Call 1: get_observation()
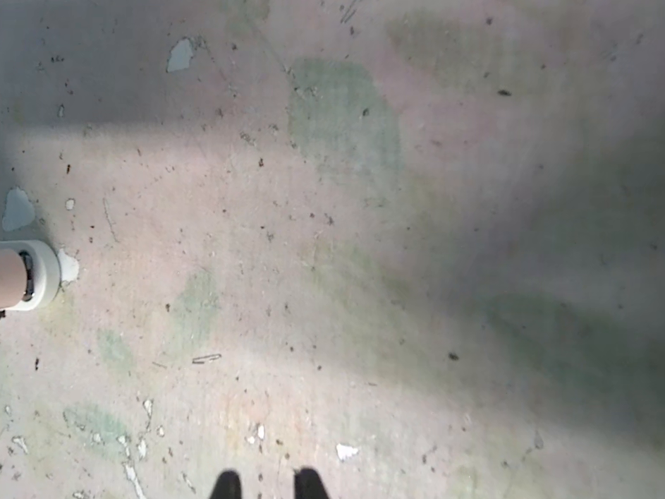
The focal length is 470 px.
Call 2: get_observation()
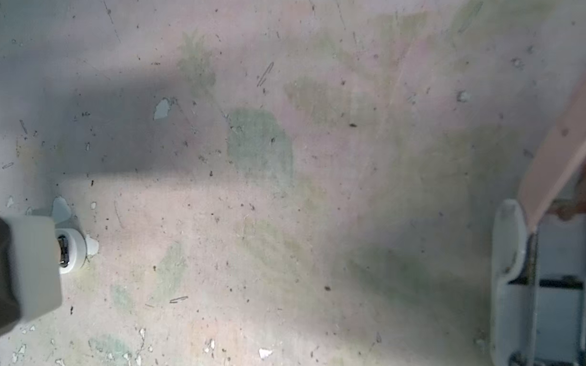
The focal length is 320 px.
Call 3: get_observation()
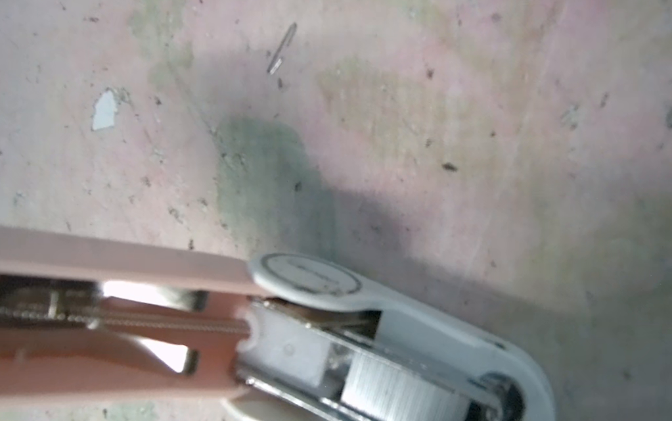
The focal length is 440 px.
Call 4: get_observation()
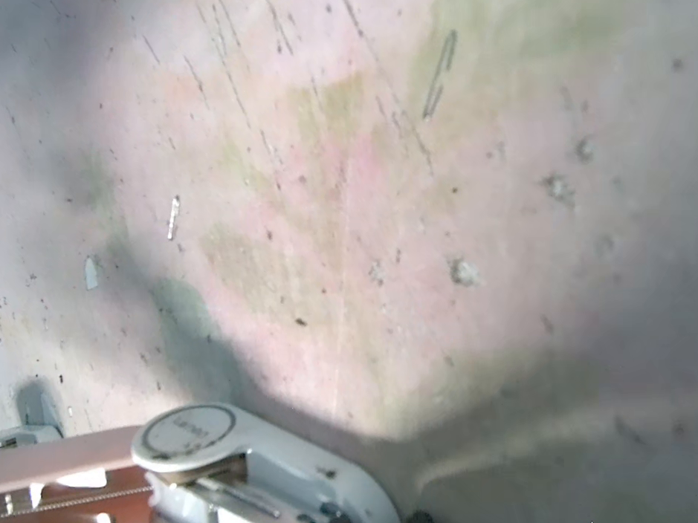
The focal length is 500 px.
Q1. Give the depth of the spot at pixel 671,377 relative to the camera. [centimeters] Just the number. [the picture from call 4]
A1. 6.3

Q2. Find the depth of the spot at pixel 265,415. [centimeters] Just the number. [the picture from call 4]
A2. 12.4

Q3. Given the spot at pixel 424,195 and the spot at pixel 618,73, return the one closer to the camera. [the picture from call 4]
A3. spot at pixel 618,73

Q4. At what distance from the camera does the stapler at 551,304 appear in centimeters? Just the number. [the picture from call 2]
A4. 11.7

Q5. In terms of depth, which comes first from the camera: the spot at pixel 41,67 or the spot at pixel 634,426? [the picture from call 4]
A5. spot at pixel 634,426

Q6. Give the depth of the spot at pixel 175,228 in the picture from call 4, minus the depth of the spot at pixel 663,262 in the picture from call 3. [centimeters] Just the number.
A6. 6.5

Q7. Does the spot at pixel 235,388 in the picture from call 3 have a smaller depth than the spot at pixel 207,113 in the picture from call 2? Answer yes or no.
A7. Yes.

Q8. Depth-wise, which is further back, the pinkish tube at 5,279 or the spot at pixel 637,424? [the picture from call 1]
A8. pinkish tube at 5,279

